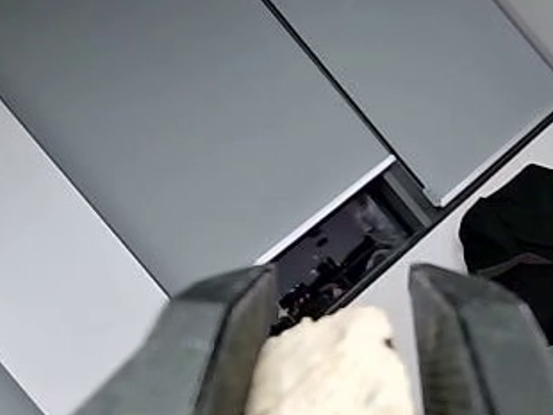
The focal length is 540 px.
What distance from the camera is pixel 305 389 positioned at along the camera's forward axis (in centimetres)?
7.6

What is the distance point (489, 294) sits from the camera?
69 millimetres

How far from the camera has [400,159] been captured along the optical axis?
2.276 metres

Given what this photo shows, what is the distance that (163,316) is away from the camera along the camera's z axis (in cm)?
7.1

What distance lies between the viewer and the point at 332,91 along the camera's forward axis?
2.297m

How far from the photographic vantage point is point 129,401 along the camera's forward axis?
0.062 metres
